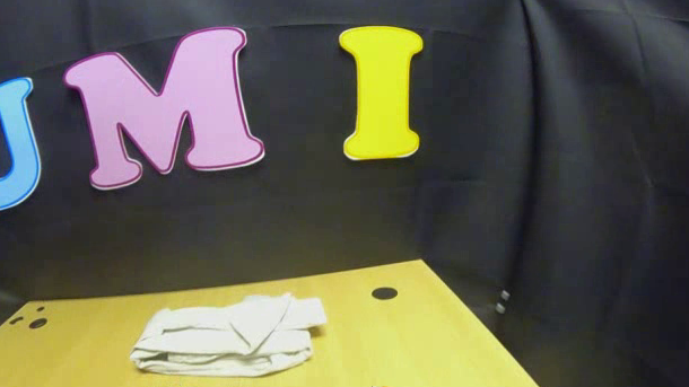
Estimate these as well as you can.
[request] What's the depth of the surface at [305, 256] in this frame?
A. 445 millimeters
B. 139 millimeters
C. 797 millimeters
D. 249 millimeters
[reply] C
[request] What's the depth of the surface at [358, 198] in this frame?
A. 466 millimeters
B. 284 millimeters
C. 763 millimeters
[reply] C
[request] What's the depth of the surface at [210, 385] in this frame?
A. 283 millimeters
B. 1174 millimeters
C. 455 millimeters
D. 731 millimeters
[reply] C
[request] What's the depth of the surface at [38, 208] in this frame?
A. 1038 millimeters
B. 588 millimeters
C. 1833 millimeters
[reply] B
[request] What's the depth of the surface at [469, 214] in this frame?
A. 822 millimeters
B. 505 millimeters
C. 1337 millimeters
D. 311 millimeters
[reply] A
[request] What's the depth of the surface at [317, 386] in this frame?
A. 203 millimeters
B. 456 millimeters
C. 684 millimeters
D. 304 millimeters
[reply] B
